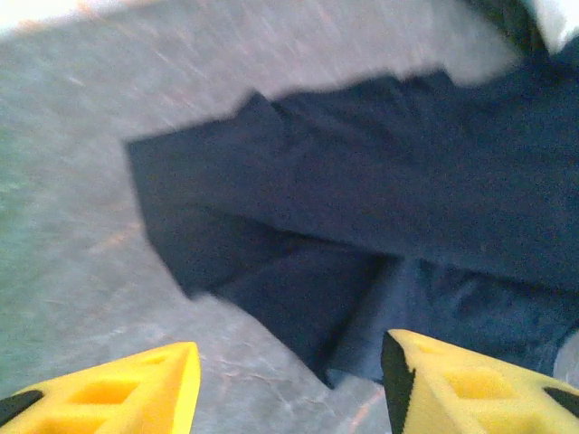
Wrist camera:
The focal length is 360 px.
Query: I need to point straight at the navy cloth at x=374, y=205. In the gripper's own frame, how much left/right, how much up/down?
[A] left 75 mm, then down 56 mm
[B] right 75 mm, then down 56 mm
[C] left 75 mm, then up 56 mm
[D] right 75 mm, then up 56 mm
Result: B
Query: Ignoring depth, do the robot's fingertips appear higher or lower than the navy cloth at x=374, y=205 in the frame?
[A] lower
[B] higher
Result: A
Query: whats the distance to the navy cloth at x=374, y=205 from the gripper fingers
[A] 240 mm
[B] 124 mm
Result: A
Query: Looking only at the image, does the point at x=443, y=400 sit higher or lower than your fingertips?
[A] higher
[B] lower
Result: B
